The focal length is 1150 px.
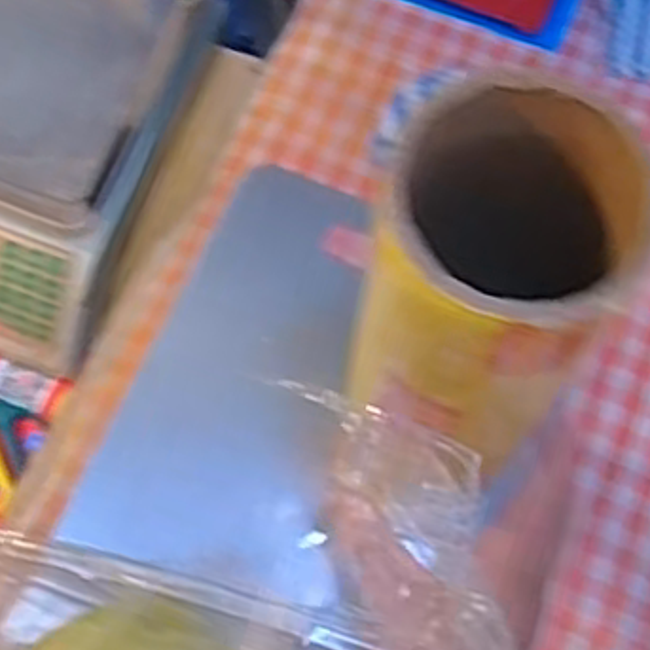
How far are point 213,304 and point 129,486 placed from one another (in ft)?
0.402

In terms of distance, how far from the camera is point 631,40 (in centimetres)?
79.6

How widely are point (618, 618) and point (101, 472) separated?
308 mm

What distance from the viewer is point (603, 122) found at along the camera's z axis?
35.9 cm

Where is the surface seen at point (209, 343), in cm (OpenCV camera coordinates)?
(-7.4, 1.1, 73.4)

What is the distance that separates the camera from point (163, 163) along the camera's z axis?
94.1cm

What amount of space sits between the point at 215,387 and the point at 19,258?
198mm

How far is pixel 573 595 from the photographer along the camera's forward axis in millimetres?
680

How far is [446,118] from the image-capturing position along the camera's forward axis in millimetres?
355

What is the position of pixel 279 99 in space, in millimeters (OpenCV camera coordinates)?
(-31, -157, 788)

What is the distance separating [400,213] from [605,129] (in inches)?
2.78

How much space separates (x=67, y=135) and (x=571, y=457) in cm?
42.2

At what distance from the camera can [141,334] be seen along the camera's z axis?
0.723 meters

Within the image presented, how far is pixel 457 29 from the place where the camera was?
806mm

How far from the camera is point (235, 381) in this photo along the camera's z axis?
2.415 ft

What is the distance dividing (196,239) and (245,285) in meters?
0.043

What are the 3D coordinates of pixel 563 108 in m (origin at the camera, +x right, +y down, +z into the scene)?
(0.075, -0.068, 0.362)

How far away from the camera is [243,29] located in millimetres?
994
